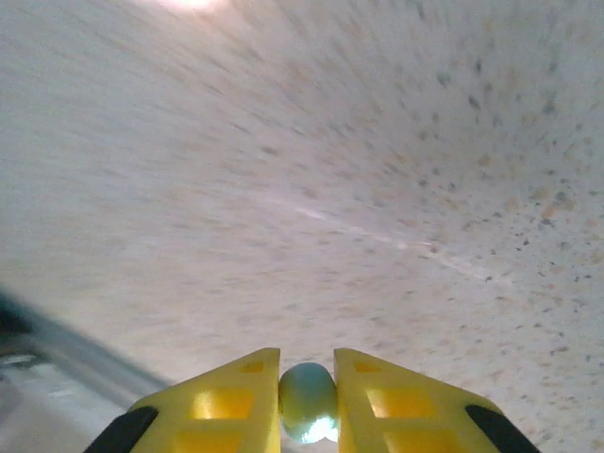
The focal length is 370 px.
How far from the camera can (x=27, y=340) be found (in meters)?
0.330

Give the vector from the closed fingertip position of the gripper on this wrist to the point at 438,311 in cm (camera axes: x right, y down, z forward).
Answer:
(5.4, -0.1, 5.8)

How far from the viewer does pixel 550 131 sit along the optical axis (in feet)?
0.364

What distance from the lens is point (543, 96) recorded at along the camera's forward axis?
10.8 cm

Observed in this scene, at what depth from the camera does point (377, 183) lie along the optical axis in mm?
141

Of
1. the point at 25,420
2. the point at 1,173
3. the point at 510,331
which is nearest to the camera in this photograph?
the point at 510,331

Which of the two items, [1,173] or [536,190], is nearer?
[536,190]

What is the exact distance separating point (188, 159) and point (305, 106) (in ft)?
0.219

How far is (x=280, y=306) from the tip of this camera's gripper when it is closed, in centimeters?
9.6

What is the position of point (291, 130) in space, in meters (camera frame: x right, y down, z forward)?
(-0.005, -0.040, 0.147)

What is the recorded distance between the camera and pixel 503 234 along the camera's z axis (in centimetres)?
12.8

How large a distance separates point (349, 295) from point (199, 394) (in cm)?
10.6

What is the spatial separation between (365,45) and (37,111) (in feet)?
0.630

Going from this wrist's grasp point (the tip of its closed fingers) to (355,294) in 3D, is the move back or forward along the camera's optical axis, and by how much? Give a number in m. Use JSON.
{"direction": "forward", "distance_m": 0.073}

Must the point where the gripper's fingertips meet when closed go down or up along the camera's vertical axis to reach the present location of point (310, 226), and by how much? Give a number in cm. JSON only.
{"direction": "up", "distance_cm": 3.6}

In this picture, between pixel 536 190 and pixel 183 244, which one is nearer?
pixel 536 190

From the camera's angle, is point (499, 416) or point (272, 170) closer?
point (499, 416)

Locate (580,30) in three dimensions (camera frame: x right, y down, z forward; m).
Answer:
(0.075, -0.054, 0.099)

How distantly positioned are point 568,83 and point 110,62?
0.183m

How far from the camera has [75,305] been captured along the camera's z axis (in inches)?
10.98

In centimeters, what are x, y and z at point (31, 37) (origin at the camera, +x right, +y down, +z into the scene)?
(-13.8, -9.8, 18.6)

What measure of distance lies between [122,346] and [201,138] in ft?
0.620

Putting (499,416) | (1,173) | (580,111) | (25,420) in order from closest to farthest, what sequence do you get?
(499,416) → (580,111) → (1,173) → (25,420)

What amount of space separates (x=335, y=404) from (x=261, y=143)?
108mm

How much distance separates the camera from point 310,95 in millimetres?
138

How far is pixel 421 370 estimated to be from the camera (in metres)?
0.167

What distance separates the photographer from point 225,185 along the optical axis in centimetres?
17.2
